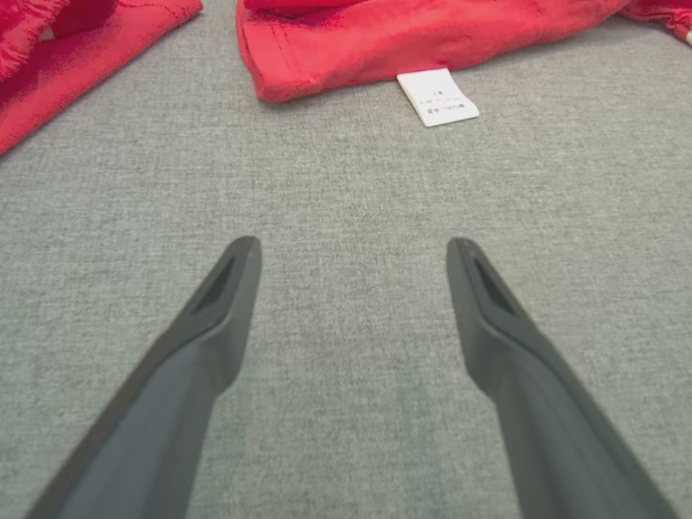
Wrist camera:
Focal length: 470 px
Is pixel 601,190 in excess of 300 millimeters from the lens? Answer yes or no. No.
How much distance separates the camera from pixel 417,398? Roughly 133 millimeters.
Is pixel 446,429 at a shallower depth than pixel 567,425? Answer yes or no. No.
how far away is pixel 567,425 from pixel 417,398 Roughly 71 millimeters.
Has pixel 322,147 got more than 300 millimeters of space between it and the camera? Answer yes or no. No.
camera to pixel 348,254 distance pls Roughly 152 millimeters.
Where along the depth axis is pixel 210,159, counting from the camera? Roughly 166 millimeters.
